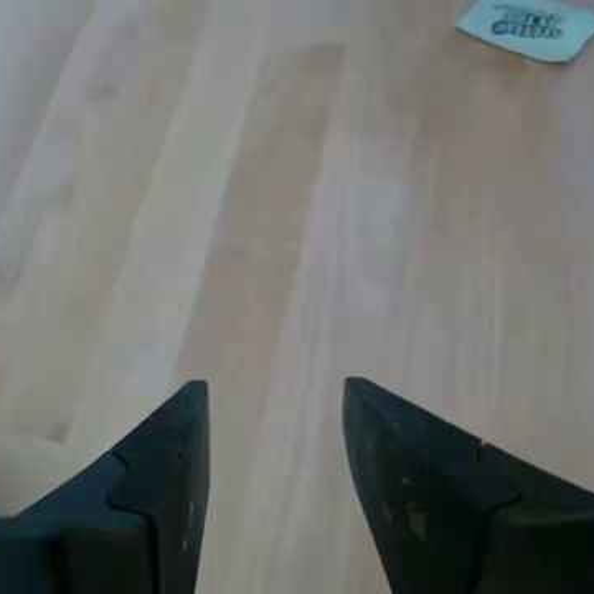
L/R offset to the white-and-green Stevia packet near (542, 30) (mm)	right by 153
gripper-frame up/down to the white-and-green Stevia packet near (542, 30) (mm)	up by 94
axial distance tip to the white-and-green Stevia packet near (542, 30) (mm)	207
